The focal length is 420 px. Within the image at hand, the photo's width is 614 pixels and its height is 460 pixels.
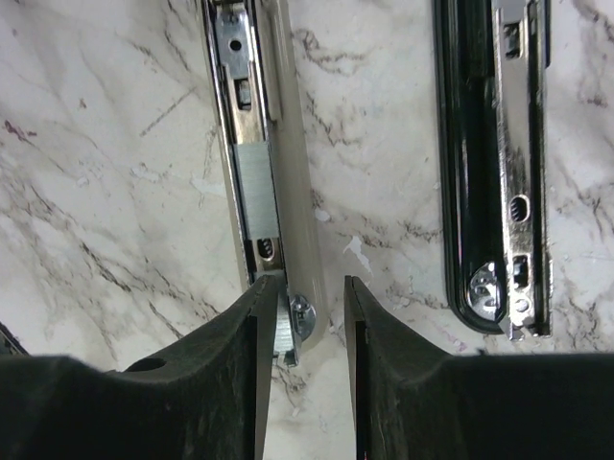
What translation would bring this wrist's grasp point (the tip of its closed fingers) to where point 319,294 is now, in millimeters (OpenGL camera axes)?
(4, -10, -42)

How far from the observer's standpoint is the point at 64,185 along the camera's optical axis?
190 millimetres

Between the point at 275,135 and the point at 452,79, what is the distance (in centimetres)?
6.8

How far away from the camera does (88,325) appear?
0.690ft

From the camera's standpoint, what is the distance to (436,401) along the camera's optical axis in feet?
0.12

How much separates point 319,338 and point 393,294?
4.1 cm

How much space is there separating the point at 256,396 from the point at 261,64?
10.7 centimetres

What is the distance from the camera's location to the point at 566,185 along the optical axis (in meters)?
0.17

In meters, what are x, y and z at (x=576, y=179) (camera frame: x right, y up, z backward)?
(0.110, 0.021, -0.164)

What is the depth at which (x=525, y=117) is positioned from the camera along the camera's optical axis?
0.441 feet

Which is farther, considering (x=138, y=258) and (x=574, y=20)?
(x=138, y=258)

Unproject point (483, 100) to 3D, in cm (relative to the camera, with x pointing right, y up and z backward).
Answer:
(6.1, 4.5, -14.2)

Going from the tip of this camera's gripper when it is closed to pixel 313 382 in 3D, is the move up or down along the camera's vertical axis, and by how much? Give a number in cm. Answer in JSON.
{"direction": "down", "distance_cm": 5.6}

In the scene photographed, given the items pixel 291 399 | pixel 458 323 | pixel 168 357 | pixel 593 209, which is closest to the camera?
pixel 168 357

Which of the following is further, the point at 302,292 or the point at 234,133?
the point at 302,292

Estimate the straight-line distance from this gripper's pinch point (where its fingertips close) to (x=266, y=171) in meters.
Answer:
0.04

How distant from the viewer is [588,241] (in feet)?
0.56

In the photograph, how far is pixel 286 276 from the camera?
157mm

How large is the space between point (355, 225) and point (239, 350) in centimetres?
10.4

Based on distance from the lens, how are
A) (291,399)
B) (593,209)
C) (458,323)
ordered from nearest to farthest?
(593,209) < (458,323) < (291,399)

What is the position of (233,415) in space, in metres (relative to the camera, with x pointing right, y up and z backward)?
(-0.014, -0.035, -0.078)

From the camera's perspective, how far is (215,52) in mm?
142

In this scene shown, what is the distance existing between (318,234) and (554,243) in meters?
0.10

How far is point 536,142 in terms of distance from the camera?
13.7 cm

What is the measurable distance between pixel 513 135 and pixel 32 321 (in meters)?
0.23

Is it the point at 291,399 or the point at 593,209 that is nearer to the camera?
the point at 593,209

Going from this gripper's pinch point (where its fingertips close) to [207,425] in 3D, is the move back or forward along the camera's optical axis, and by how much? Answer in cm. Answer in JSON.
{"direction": "back", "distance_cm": 8.6}
